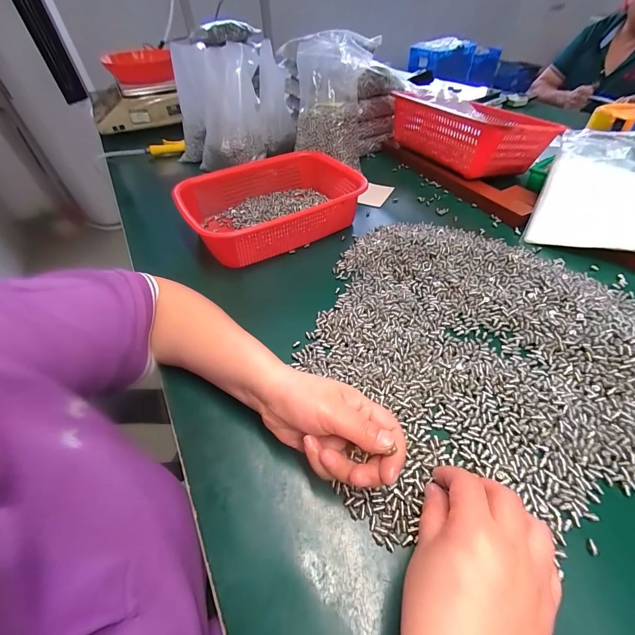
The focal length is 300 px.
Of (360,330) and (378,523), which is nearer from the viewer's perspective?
(378,523)

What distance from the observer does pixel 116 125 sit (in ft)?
2.94

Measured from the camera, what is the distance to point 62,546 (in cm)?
18.0

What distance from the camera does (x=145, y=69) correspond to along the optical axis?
89.5cm

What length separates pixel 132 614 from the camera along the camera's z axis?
0.19m

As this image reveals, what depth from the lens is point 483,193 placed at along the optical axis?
0.57m

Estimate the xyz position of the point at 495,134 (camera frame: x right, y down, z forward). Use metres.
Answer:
(0.299, -0.308, 0.511)

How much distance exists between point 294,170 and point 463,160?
32.4 cm

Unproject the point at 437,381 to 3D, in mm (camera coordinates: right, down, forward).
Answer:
(125, 67, 316)

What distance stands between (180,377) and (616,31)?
2.09 m

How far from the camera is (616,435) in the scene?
0.27 meters

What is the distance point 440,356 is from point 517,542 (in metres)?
0.19

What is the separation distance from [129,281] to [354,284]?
0.28 m

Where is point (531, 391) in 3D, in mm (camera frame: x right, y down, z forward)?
(214, 75, 304)

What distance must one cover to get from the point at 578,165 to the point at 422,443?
1.721 ft

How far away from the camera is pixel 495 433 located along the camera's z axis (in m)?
0.28

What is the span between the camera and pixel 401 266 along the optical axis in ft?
1.45

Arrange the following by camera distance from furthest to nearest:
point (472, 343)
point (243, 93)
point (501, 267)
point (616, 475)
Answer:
point (243, 93), point (501, 267), point (472, 343), point (616, 475)

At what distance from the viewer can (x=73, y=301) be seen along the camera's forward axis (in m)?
0.25

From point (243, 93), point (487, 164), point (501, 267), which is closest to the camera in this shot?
point (501, 267)

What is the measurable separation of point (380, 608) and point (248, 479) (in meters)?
0.13

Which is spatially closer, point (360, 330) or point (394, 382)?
point (394, 382)

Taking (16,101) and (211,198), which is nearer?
(211,198)
